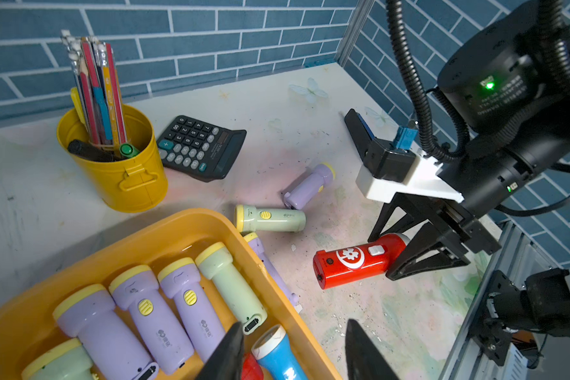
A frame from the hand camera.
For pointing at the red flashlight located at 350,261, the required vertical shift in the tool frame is down.
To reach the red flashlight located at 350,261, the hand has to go right.
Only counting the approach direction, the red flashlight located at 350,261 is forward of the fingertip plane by 4.6 in.
